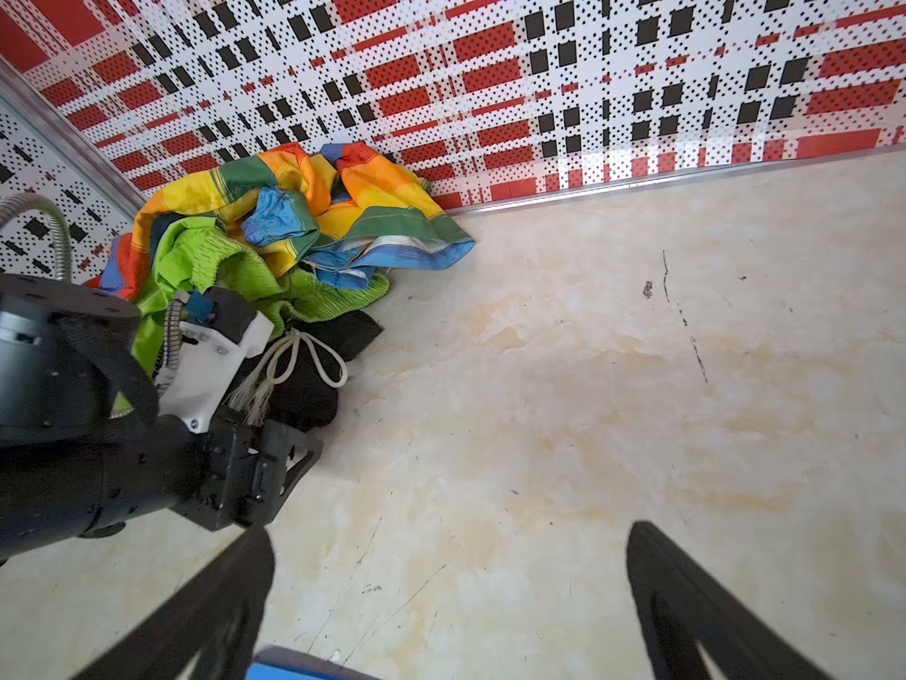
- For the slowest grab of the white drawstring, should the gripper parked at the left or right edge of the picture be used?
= right
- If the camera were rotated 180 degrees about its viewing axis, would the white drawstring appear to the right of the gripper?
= yes
